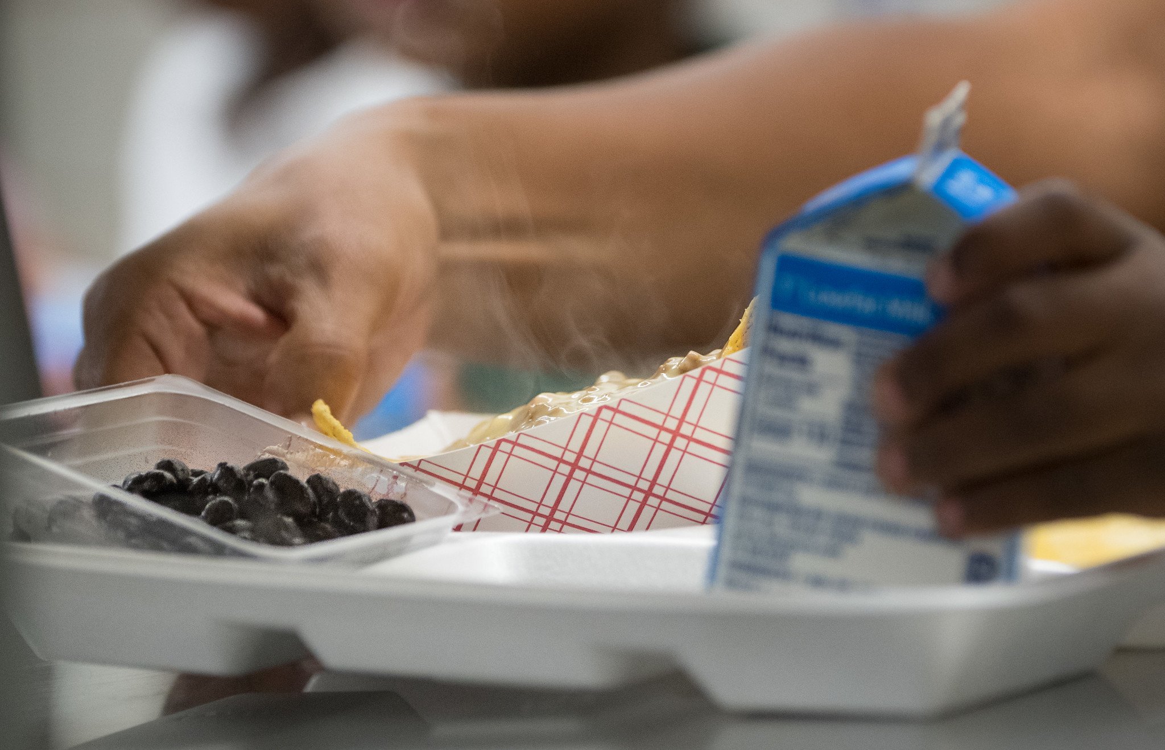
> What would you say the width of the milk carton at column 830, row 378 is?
6.3 cm
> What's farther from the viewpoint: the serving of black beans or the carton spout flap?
the serving of black beans
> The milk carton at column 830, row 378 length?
10.4 cm
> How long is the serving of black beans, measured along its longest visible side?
9.0 cm
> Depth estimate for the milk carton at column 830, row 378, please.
30.7 cm
